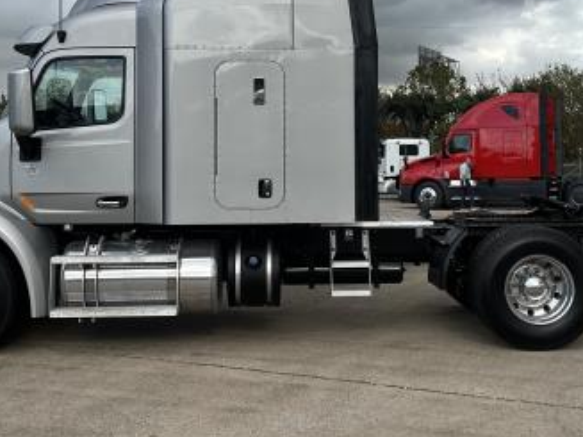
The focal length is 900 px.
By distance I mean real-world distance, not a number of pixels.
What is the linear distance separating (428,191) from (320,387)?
2017 cm

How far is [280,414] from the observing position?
5.67m

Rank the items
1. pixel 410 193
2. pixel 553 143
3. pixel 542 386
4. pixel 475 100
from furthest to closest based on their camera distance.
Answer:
1. pixel 475 100
2. pixel 410 193
3. pixel 553 143
4. pixel 542 386

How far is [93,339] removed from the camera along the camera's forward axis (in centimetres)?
800

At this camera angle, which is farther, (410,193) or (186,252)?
(410,193)

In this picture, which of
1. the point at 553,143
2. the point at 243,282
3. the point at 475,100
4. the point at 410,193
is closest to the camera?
the point at 243,282

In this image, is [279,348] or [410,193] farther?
[410,193]

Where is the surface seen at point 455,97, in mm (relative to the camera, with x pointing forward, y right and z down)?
(60432, 11097, -8215)

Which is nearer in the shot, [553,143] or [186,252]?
[186,252]

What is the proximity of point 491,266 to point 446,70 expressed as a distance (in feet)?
186

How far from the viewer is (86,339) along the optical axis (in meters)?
8.00

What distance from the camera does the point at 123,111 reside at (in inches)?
284

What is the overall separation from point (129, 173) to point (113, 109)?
53 cm

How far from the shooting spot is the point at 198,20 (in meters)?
7.09

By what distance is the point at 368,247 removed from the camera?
305 inches

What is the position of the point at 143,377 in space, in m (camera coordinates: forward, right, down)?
(6.65, -1.06, 1.13)

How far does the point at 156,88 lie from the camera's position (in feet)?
23.5

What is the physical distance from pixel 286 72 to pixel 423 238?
206 centimetres

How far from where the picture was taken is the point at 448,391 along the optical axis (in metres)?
6.17

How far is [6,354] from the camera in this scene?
744cm

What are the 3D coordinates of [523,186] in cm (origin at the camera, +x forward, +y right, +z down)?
(2292, 589, -83)

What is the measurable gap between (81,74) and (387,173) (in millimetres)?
29913

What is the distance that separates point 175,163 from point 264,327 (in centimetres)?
214
